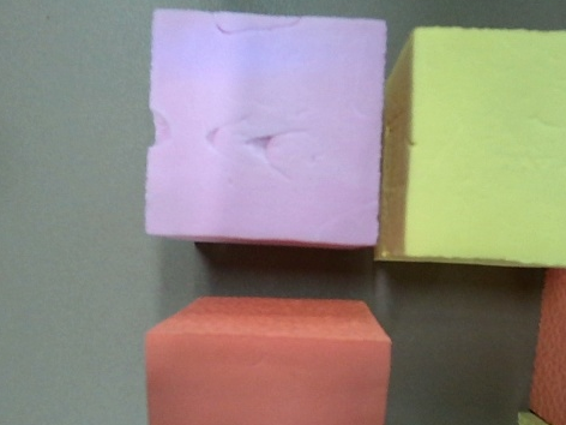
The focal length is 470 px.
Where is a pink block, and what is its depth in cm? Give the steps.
Location: (266, 103)
Endpoints: (260, 242), (270, 16)
Span in pixels = sqrt((270 - 260)**2 + (242 - 16)**2) = 226 px
True span ~ 6.0 cm
Depth = focal length * true span / span in pixels = 470 * 6.0 / 226 = 12.5 cm
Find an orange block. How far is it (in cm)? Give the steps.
Location: (269, 387)
Endpoints: (150, 423), (383, 423)
Span in pixels = 383 - 150 = 233 px
True span ~ 5.7 cm
Depth = focal length * true span / span in pixels = 470 * 5.7 / 233 = 11.5 cm
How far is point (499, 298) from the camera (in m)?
0.181
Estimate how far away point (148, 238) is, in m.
0.181
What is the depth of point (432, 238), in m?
0.122
